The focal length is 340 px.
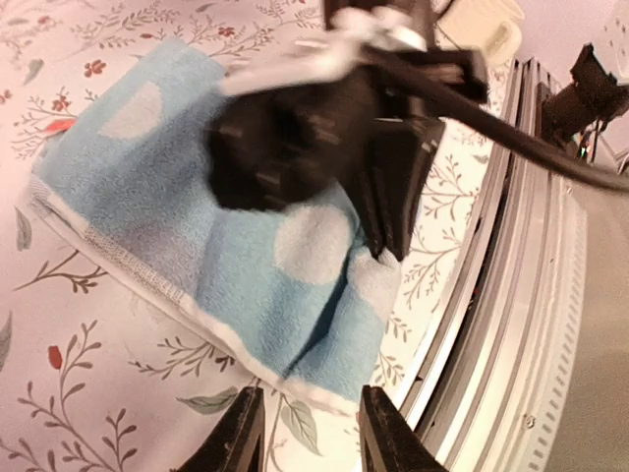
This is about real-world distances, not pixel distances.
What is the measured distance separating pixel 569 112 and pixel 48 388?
1.854ft

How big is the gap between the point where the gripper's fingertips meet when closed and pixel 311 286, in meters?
0.070

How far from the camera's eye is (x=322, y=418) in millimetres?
150

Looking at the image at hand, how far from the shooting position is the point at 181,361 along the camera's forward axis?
0.456 feet

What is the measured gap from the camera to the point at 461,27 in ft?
1.074

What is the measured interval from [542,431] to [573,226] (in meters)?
0.228

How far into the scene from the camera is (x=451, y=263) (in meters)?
0.216

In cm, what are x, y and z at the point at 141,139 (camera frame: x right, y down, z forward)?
(-9.0, -4.9, 15.7)

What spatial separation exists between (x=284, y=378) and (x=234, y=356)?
2.6 cm

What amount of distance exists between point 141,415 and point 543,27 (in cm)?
74.8

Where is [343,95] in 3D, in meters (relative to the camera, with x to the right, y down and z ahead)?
(0.007, -0.031, 0.072)

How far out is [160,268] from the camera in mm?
145

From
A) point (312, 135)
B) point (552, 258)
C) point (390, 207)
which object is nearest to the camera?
point (312, 135)

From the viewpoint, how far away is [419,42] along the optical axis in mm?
119

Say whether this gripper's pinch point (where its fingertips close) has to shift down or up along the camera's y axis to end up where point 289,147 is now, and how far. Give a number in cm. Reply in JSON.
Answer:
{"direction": "up", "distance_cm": 7.0}

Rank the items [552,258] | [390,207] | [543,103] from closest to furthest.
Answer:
[390,207] < [552,258] < [543,103]

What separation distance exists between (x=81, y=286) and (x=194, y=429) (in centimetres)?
8.6

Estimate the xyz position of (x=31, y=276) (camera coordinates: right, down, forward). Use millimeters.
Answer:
(-138, 22, 124)

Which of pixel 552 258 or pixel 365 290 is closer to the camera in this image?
pixel 365 290

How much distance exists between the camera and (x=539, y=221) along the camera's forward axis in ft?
0.906

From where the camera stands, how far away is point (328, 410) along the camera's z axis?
0.150m

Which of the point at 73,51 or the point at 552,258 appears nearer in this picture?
the point at 73,51

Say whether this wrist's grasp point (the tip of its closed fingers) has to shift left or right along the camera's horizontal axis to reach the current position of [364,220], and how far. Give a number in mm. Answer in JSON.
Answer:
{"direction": "right", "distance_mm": 26}

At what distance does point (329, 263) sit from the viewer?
0.165m

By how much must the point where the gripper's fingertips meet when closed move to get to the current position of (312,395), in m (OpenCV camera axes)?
(0.000, 0.020, 0.040)

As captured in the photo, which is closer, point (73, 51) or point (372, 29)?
point (372, 29)

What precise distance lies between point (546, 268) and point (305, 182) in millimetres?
289
